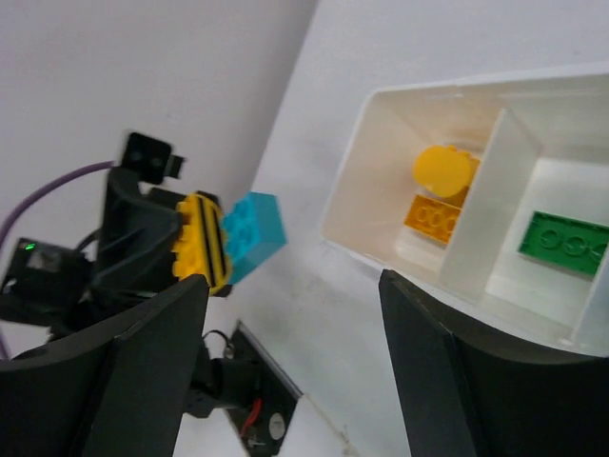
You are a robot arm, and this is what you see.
**Question:** fingertips to the green brick, forward component along the gripper's axis only?
**Answer:** ~7 cm

**Question:** is the yellow lego @ column 200, row 245 more right than the gripper fingers
Write 1 for yes and 0 for no.
**Answer:** 0

**Question:** Which way is the green brick from the gripper, left or right?
**Answer:** right

**Question:** How far ahead along the tool axis is the yellow lego @ column 200, row 245 from the TCP?
**Answer:** ~5 cm

